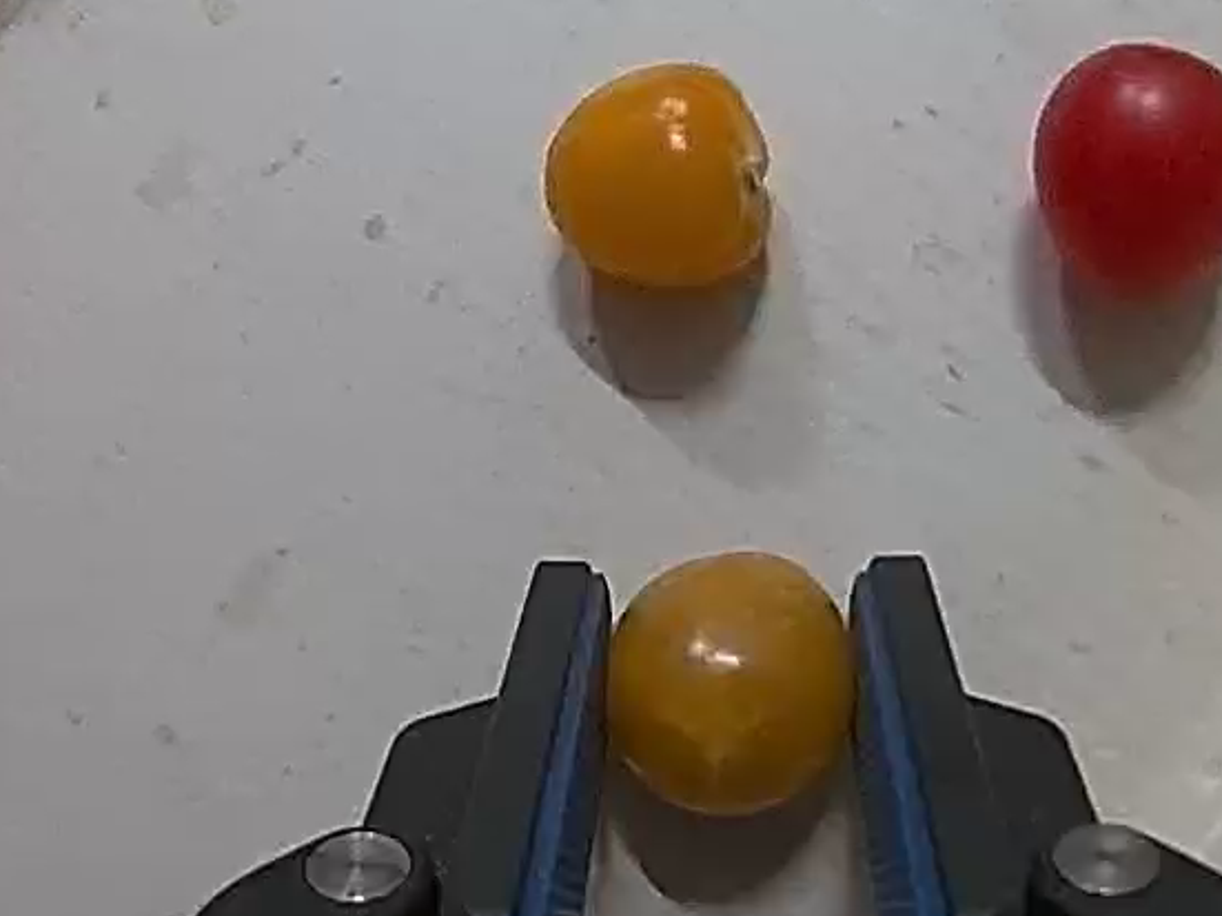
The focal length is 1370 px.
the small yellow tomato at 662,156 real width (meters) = 0.02
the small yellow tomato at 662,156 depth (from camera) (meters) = 0.12
